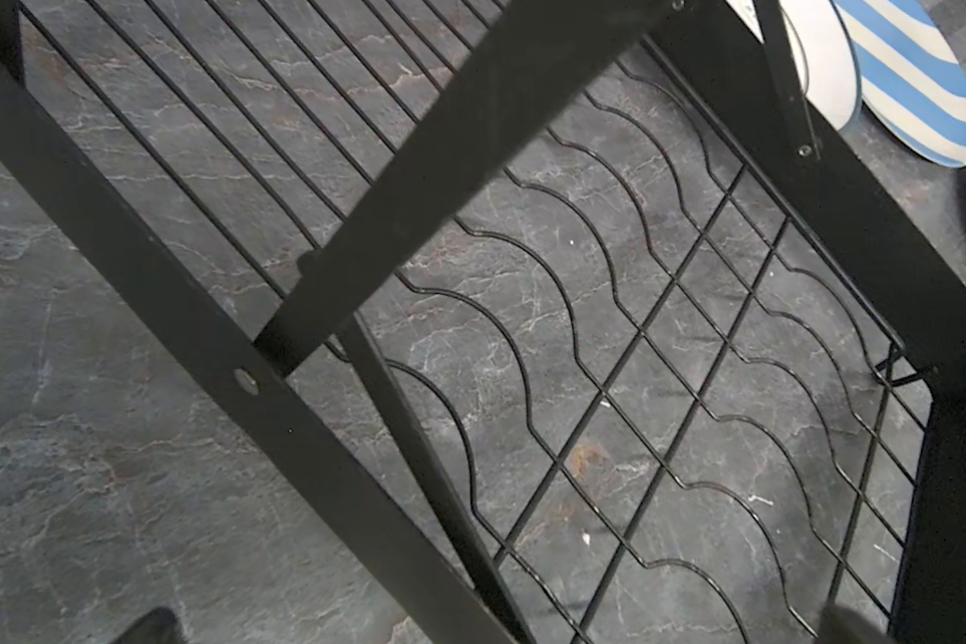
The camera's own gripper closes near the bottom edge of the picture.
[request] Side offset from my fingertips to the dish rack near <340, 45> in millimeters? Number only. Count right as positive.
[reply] -71
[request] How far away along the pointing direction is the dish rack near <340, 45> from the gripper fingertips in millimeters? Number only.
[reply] 235
